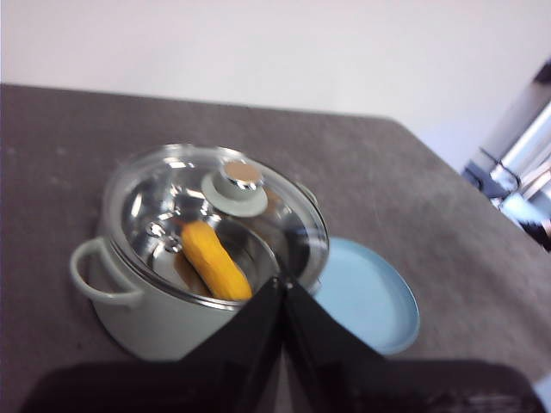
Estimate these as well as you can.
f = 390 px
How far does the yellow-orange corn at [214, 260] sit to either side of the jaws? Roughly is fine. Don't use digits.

seventy-two millimetres to the left

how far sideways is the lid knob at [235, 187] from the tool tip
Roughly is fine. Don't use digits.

forty-four millimetres to the left

